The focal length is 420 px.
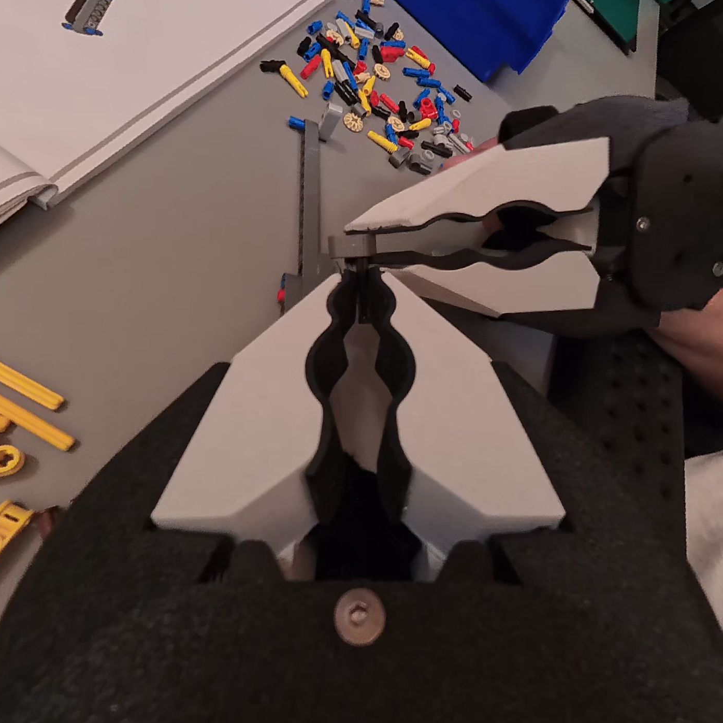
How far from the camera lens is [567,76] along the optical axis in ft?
1.495

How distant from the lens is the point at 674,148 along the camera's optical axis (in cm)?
14.6

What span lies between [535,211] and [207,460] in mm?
173

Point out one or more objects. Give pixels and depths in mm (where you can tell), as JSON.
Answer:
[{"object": "short black plastic pin", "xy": [362, 303]}, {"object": "grey tabletop", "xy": [171, 260], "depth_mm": 170}, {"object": "open white instruction booklet", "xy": [31, 45], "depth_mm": 167}, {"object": "long grey toothed beam", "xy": [309, 201], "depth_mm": 206}]

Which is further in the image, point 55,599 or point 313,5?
point 313,5

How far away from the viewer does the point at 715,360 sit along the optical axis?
279mm

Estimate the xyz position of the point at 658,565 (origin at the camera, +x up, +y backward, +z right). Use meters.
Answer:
(-0.028, -0.061, 0.042)

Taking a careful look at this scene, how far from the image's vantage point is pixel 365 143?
0.824 ft

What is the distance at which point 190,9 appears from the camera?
8.48 inches

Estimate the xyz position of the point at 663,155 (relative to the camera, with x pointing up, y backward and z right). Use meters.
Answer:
(0.077, -0.147, 0.112)

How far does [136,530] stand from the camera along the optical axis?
0.215ft

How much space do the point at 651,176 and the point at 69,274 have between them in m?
0.218

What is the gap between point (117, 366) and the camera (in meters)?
0.150

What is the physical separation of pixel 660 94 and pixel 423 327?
2.920ft

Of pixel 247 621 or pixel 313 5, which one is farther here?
pixel 313 5

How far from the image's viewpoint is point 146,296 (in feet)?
0.531

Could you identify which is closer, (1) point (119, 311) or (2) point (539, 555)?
(2) point (539, 555)

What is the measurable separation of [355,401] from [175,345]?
3.07 inches
